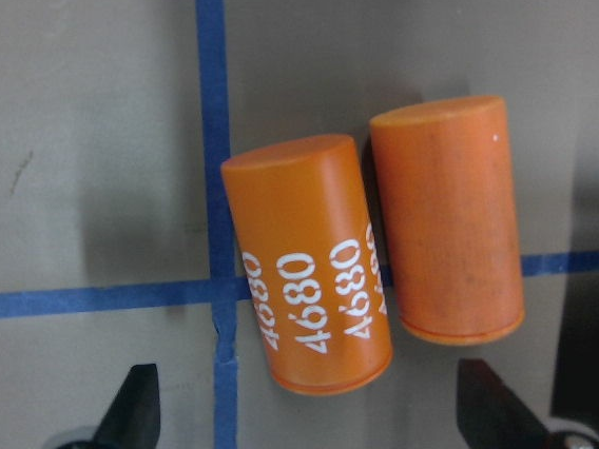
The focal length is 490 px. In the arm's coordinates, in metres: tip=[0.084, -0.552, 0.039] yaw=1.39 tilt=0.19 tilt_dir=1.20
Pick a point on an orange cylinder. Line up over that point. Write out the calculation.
Orange cylinder: pixel (296, 196)
Going straight down, the gripper lands at: (302, 371)
Error right in the image: about -0.003 m
Error up in the image: about 0.058 m
Image right, in the arm's axes = (cos(yaw), sin(yaw)) = (cos(1.39), sin(1.39)) = (0.180, 0.984)
Image up, in the arm's axes = (-sin(yaw), cos(yaw)) = (-0.984, 0.180)
Move = error right * image right + error up * image up = -0.003 * (0.180, 0.984) + 0.058 * (-0.984, 0.180) = (-0.058, 0.007) m
New position = tip + move = (0.084, -0.552) + (-0.058, 0.007) = (0.026, -0.545) m
Length of the move = sqrt((-0.058)^2 + 0.007^2) = 0.058 m
Lined up already (within 0.02 m)? 0.058 >= 0.02, so no
